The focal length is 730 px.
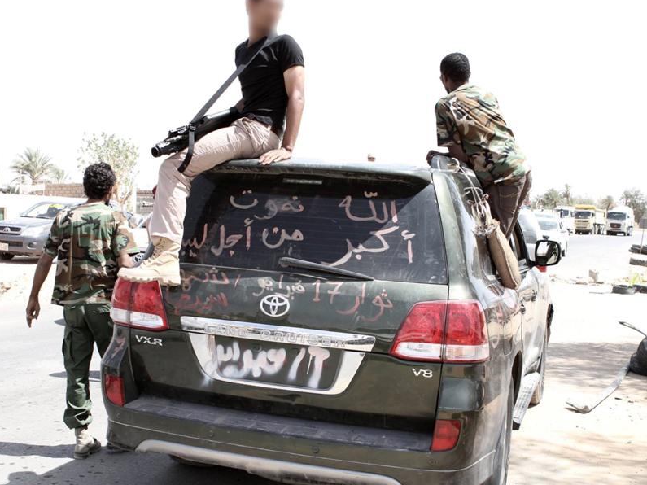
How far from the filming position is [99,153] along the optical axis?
69007 mm

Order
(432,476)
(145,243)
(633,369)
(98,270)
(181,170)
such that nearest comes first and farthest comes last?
(432,476), (181,170), (98,270), (633,369), (145,243)

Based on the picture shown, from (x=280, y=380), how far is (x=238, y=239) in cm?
70

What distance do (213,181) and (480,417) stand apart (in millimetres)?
1708

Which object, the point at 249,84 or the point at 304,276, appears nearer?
the point at 304,276

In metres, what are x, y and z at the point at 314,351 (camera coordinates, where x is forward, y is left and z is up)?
(3.14, 0.04, -0.47)

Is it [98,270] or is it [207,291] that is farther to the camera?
[98,270]

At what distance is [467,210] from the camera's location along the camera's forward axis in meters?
3.55

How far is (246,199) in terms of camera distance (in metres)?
3.52

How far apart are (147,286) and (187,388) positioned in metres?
0.51

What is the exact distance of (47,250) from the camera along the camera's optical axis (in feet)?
15.8

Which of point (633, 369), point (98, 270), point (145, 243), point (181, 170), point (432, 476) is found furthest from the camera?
point (145, 243)

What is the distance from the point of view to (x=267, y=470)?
10.2 ft

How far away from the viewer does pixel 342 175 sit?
3.36 metres

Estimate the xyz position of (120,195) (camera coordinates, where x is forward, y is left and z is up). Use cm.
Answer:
(6760, 1876, 432)

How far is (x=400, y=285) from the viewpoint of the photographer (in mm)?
3138

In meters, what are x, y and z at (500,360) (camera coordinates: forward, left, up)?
(3.36, -0.82, -0.55)

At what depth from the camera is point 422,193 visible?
3303 millimetres

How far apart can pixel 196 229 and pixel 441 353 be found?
1.35 m

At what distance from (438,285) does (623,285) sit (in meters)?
16.2

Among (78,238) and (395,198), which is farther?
(78,238)

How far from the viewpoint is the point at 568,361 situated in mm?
8888

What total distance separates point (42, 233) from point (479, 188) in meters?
17.4
